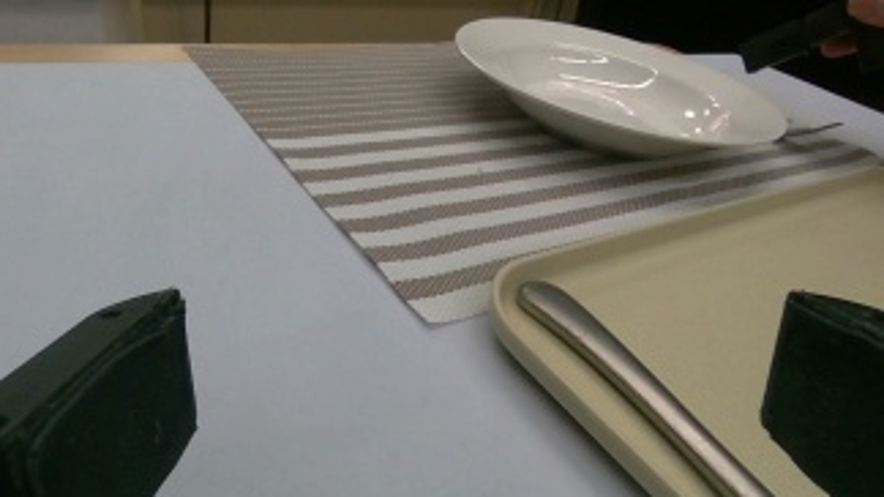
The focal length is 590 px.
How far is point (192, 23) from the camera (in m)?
1.363
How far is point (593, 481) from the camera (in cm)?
16.6
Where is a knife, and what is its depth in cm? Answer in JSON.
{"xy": [656, 413], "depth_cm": 18.0}
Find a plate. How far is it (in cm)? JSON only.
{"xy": [615, 80], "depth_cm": 44.2}
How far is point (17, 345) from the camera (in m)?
0.170
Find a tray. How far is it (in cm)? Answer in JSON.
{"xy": [708, 290], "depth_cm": 25.0}
